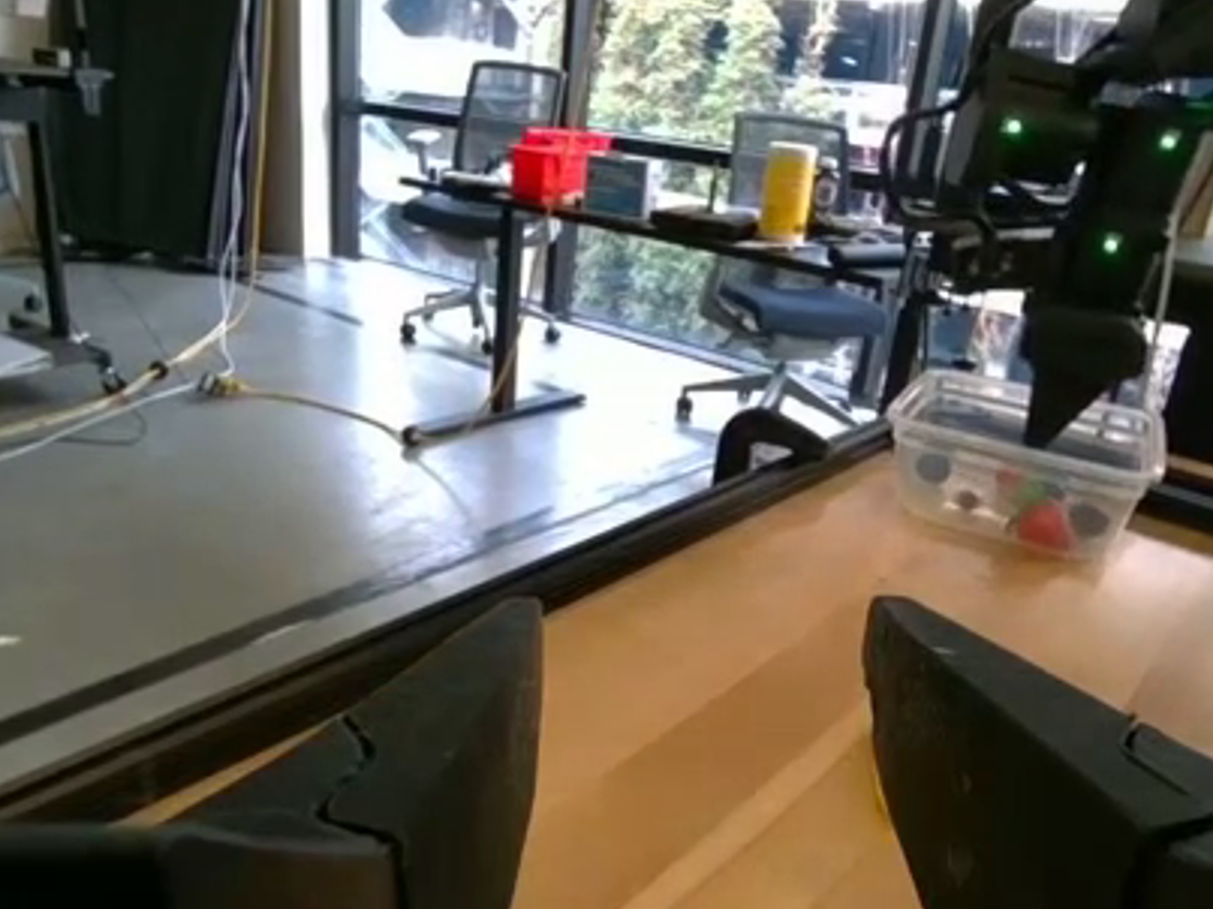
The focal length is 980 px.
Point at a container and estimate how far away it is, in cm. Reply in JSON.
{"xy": [1048, 498], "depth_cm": 59.8}
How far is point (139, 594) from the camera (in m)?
2.047
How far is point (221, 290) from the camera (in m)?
4.420
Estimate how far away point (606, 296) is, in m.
4.279
